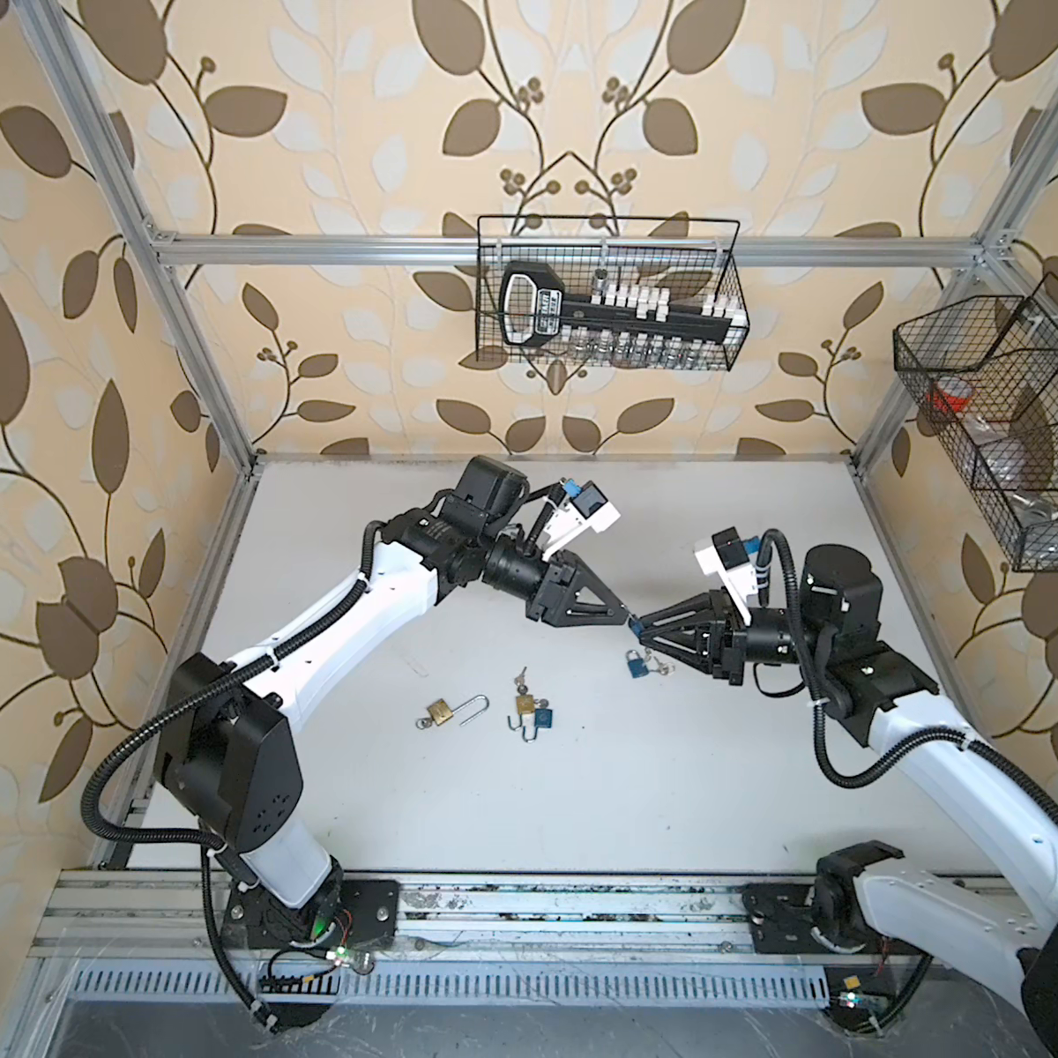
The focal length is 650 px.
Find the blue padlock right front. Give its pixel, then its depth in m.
(636, 667), 0.953 m
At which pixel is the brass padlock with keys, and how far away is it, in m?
(525, 703), 0.915 m
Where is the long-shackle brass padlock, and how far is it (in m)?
(439, 711), 0.910 m
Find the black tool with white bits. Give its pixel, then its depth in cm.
(537, 310), 86.3 cm
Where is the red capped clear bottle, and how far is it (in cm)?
(951, 394), 89.1 cm
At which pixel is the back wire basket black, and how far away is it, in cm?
(691, 257), 92.5 cm
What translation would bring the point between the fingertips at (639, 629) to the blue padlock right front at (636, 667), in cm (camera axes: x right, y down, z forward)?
4.4, 9.7, 25.7
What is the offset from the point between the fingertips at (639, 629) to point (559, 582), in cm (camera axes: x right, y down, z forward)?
-8.9, -5.5, -4.6
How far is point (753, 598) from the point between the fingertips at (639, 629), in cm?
12.1
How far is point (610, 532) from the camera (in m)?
0.66
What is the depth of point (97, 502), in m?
0.87
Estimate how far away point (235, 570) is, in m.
1.09
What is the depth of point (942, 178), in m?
0.87
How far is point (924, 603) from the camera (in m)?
1.09
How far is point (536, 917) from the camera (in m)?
0.76
